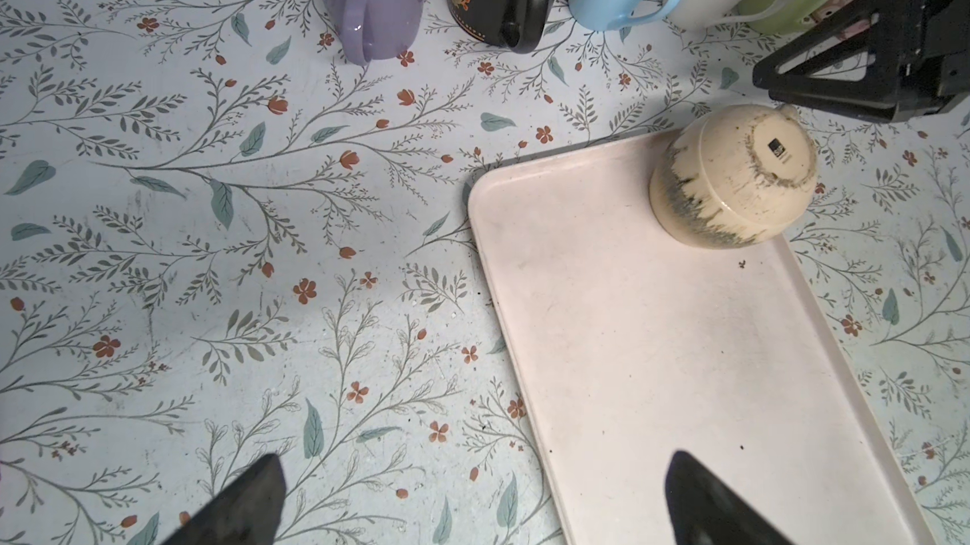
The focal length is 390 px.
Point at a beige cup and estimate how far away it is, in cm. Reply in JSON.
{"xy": [735, 175], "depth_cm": 26.6}
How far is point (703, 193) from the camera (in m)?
0.28
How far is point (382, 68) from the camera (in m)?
0.35
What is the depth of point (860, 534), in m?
0.29
